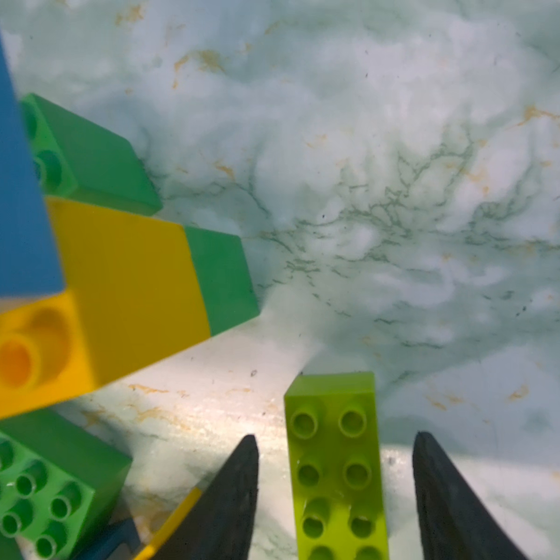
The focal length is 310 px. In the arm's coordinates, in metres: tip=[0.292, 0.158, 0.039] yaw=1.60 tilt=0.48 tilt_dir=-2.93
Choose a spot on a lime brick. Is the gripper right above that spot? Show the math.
Lime brick: at (334, 484)
Spot straight below the gripper: (329, 452)
Gap right in the picture ≈ 0.002 m
Gap up in the picture ≈ -0.006 m
Picture right, in the arm's axes = (cos(yaw), sin(yaw)) = (cos(1.60), sin(1.60)) = (-0.029, 1.000)
Picture up, in the arm's axes = (-sin(yaw), cos(yaw)) = (-1.000, -0.029)
Move = gap right · picture right + gap up · picture up = 0.002 · (-0.029, 1.000) + (-0.006) · (-1.000, -0.029) = (0.006, 0.002) m
New position = tip + move = (0.292, 0.158) + (0.006, 0.002) = (0.298, 0.160) m
Distance to move = √(0.006² + 0.002²) = 0.006 m
Lined up (within 0.02 m)? 0.006 < 0.02, so yes
